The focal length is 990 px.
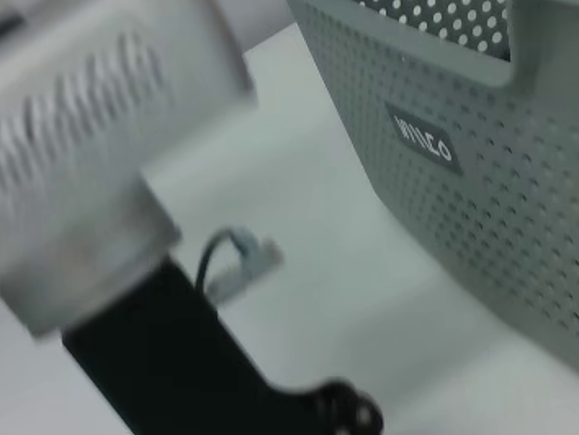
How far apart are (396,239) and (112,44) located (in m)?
0.329

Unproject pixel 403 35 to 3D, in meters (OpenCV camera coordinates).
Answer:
(0.040, -0.064, 0.355)

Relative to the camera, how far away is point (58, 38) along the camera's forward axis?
0.741ft

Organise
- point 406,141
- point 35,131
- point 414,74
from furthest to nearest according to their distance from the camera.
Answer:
point 406,141 > point 414,74 > point 35,131

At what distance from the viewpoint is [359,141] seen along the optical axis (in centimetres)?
51.5

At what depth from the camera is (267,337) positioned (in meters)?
0.516

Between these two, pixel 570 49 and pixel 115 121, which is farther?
pixel 570 49

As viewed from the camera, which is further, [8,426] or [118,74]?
[8,426]

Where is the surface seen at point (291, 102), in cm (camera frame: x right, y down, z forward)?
(0.2, -8.5, 72.9)

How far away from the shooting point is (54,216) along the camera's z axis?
0.236 m

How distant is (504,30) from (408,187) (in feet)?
0.601

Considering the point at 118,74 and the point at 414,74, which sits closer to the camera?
the point at 118,74

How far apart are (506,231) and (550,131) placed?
80 millimetres

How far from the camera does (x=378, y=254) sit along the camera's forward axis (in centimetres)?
53.4

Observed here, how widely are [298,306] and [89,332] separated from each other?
26.0 centimetres

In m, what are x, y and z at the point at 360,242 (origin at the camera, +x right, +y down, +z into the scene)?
(0.039, 0.014, 0.549)

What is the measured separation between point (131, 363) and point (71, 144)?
0.076m

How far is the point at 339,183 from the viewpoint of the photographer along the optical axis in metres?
0.609

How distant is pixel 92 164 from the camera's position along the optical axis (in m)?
0.233

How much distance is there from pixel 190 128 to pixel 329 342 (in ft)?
0.880

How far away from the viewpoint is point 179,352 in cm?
28.0

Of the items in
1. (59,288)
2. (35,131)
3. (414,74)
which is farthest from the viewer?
(414,74)

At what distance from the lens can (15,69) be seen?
225 millimetres
